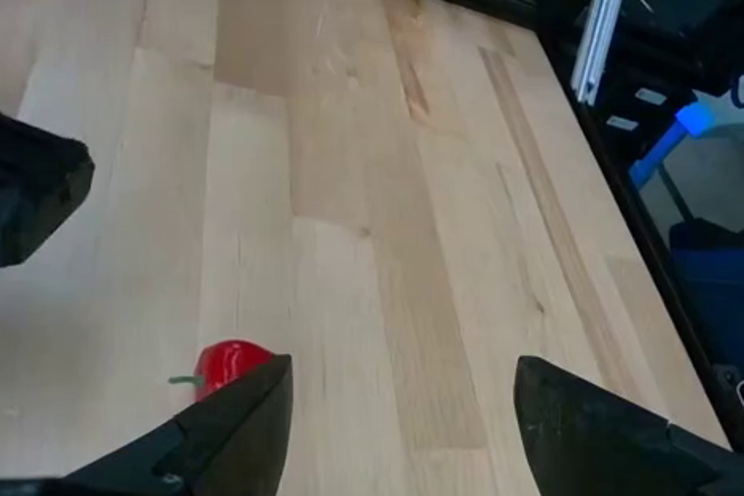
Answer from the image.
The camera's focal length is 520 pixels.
How far forward is the small red tomato, measured from the fingertips along where the gripper points in centimetres? No need to be exact. Digits only.
8
The small red tomato left of the gripper? Write 1 for yes and 0 for no.
1
